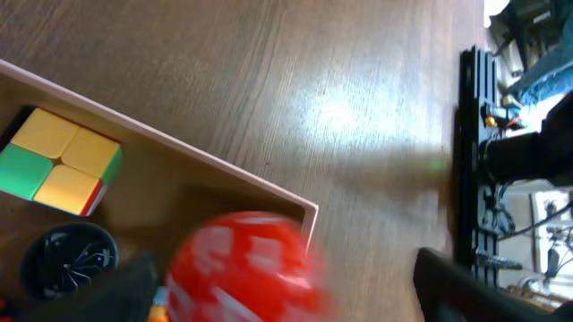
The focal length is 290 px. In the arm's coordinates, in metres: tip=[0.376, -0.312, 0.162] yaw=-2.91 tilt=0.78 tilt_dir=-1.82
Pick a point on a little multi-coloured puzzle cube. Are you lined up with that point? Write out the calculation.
Little multi-coloured puzzle cube: at (60, 159)
Spot straight below the gripper: (202, 240)
Gap right in the picture ≈ -0.096 m
Gap up in the picture ≈ 0.050 m
Picture right, in the arm's axes = (cos(yaw), sin(yaw)) = (cos(-2.91), sin(-2.91)) = (-0.973, -0.230)
Picture up, in the arm's axes = (-sin(yaw), cos(yaw)) = (0.230, -0.973)
Move = gap right × picture right + gap up × picture up = -0.096 × (-0.973, -0.230) + 0.050 × (0.230, -0.973) = (0.105, -0.027) m
Target = tip + move = (0.376, -0.312) + (0.105, -0.027) = (0.481, -0.339) m
Distance to move = √(0.105² + (-0.027)²) = 0.108 m
Lined up (within 0.02 m)? 0.108 ≥ 0.02, so no
